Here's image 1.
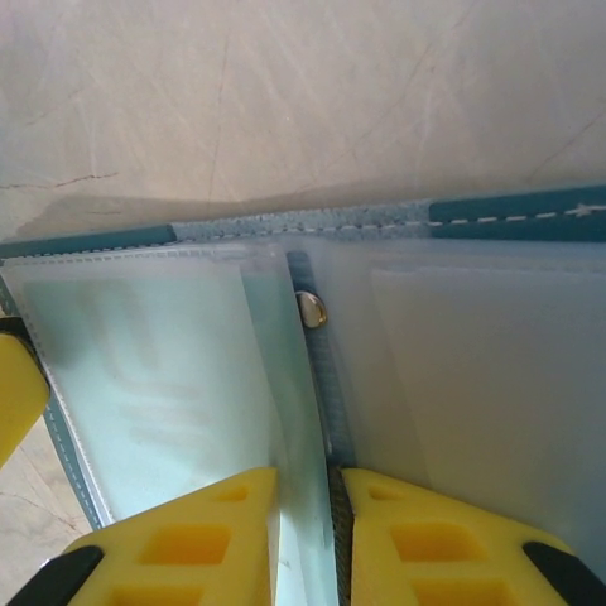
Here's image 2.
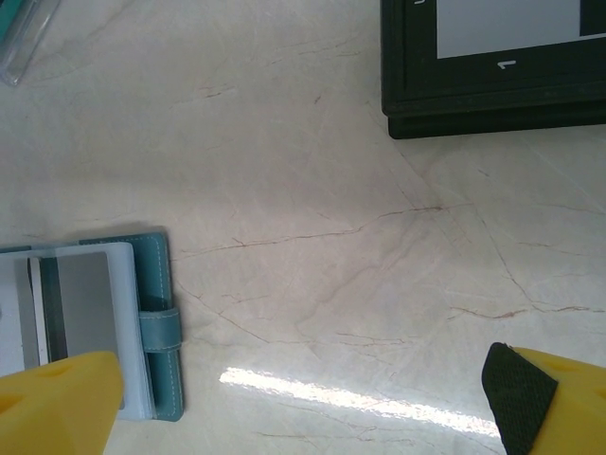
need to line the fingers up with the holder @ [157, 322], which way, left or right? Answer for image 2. To bring the tool in line with the holder @ [157, 322], nudge it left.
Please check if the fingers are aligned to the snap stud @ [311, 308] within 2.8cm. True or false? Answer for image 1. false
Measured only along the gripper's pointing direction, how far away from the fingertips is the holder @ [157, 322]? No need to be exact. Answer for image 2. The axial distance from the jaws to the holder @ [157, 322] is 9cm.
